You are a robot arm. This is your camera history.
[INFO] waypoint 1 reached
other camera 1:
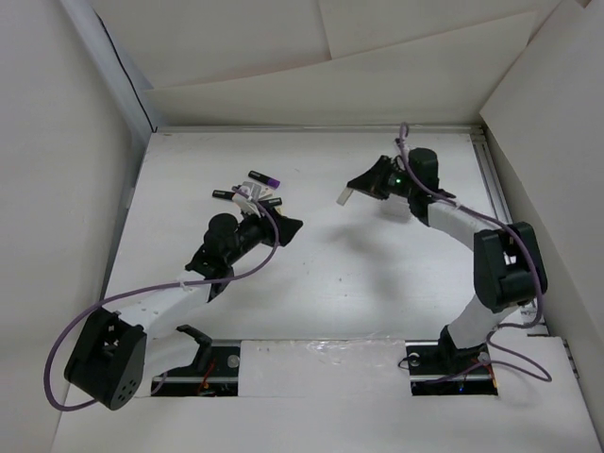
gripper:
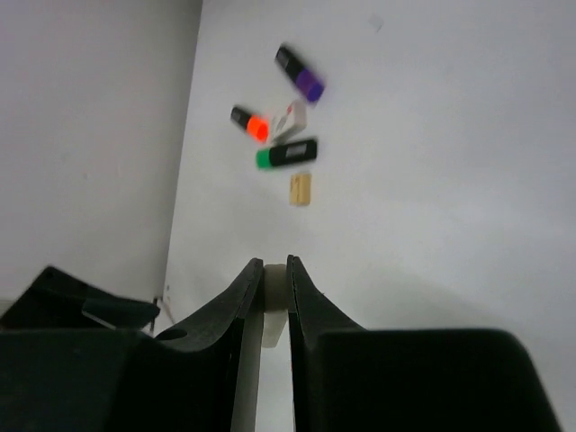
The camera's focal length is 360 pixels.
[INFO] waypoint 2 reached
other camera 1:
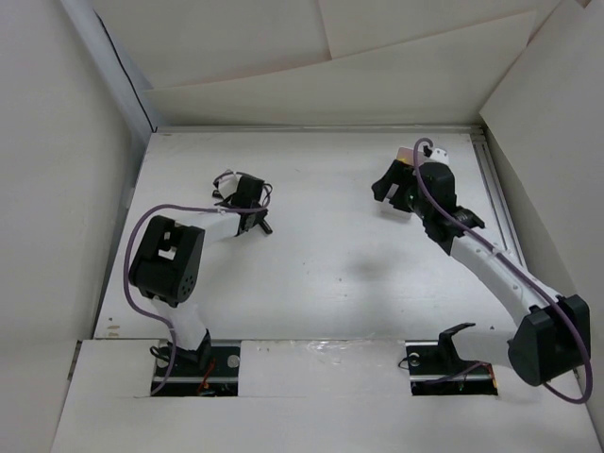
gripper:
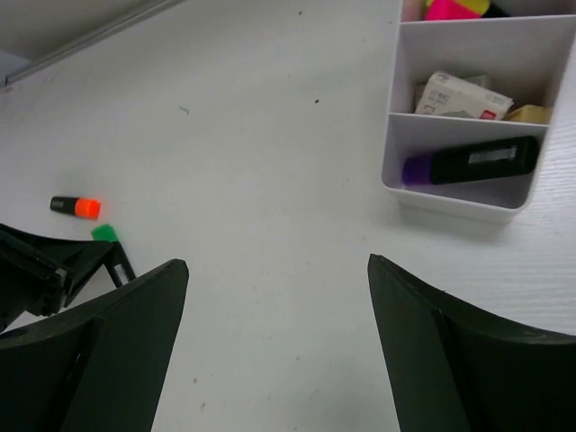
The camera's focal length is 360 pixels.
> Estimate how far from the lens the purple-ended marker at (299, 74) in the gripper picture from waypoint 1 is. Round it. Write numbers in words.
thirty-eight centimetres
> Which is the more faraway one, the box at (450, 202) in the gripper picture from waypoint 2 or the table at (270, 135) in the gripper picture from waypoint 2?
the table
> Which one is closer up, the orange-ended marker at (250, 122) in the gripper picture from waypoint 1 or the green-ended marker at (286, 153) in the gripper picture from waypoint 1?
the green-ended marker
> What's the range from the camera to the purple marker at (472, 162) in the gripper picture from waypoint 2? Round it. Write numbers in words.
twenty-four centimetres
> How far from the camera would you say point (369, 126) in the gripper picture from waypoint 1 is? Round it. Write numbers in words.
thirty-two centimetres
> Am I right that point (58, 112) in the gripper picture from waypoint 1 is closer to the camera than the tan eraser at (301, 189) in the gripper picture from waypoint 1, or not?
no
